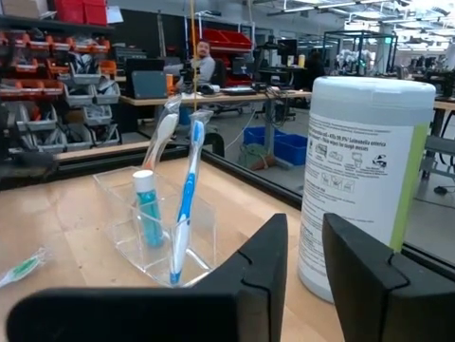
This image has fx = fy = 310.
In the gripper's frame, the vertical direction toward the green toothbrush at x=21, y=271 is down.
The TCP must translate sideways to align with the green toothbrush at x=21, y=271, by 27 centimetres to the left.
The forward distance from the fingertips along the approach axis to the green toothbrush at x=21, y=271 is 16 centimetres.
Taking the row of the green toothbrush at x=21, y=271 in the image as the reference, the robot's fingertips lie above it.
